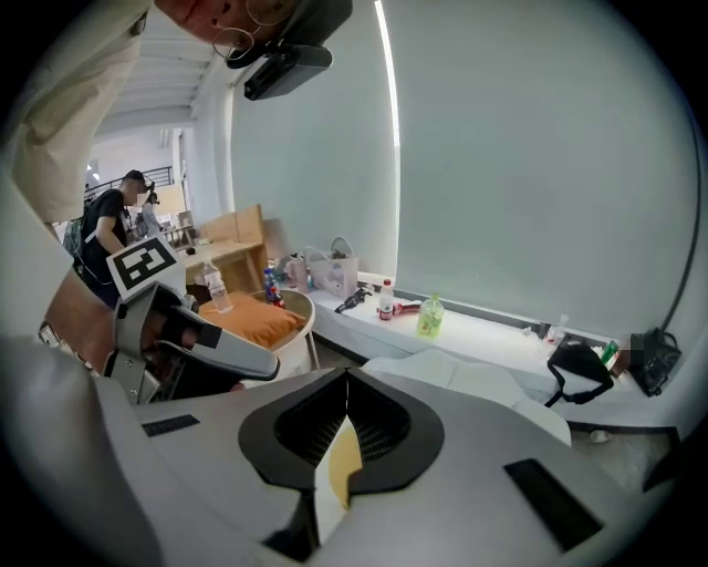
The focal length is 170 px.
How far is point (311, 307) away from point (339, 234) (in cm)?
42.7

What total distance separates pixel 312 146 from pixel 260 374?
3.458 feet

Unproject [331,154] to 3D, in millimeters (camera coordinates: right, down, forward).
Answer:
(-115, -656, 729)

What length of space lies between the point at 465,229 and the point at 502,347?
494 millimetres

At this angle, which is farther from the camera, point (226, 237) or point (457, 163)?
point (226, 237)

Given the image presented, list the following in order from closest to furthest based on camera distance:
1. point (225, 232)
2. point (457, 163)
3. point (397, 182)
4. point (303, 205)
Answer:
1. point (457, 163)
2. point (397, 182)
3. point (303, 205)
4. point (225, 232)

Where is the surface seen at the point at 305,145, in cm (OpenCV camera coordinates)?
(-27.0, -77.5, 77.1)

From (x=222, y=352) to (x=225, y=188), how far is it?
186.1 cm

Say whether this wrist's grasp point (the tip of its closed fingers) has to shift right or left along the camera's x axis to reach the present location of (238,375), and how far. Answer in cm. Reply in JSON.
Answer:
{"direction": "left", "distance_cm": 8.0}

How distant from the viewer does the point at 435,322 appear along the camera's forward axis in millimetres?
603

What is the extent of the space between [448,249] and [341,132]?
74.4 cm

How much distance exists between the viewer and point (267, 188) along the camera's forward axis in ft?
3.480

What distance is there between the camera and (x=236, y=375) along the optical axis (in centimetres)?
10.2

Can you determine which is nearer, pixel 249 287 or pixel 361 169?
pixel 361 169

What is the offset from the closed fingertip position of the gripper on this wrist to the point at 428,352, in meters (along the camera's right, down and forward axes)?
(0.280, 0.201, 0.451)

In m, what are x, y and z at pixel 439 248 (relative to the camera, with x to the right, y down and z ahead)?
(0.351, -0.141, 0.634)

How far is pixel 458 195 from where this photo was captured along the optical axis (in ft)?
1.694

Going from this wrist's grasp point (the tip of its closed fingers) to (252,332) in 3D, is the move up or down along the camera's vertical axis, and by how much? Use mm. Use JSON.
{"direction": "down", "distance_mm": 107}

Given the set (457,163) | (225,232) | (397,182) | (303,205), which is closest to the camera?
(457,163)

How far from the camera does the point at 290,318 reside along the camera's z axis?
1.901ft

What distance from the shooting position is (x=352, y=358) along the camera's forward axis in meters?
0.954

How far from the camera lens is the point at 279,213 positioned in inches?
42.87

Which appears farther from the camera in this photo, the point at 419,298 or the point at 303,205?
the point at 303,205

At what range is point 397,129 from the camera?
0.527 metres

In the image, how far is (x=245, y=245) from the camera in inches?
39.72

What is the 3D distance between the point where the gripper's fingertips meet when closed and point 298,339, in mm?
594

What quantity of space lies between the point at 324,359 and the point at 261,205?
1.230m
